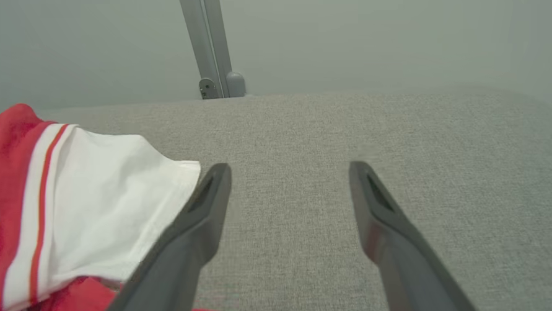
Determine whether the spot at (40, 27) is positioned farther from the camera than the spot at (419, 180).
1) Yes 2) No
1) Yes
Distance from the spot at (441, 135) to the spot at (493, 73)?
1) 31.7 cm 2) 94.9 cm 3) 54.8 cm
3) 54.8 cm
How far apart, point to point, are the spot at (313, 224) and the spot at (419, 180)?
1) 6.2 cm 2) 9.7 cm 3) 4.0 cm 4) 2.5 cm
2) 9.7 cm
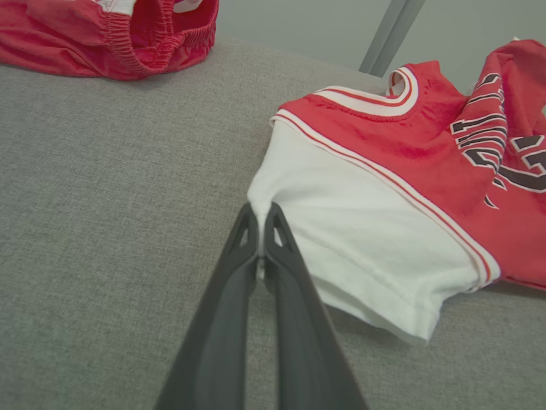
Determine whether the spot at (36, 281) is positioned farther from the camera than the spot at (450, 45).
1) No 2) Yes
1) No
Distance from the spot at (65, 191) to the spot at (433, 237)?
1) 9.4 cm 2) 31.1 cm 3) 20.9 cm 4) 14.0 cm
3) 20.9 cm
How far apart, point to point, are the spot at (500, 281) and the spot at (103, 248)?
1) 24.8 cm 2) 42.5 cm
1) 24.8 cm
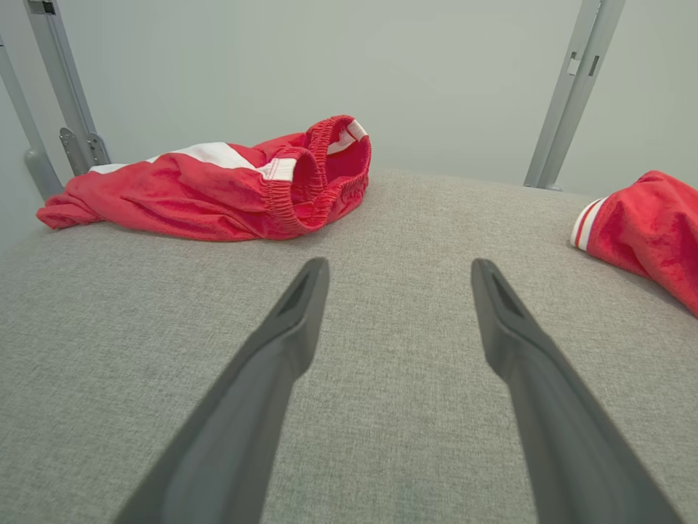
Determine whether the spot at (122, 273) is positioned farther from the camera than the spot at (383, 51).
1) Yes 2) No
2) No
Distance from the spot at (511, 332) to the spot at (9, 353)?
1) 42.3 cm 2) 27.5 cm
2) 27.5 cm
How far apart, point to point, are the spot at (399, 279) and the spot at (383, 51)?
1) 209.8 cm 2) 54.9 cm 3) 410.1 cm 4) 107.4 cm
2) 54.9 cm
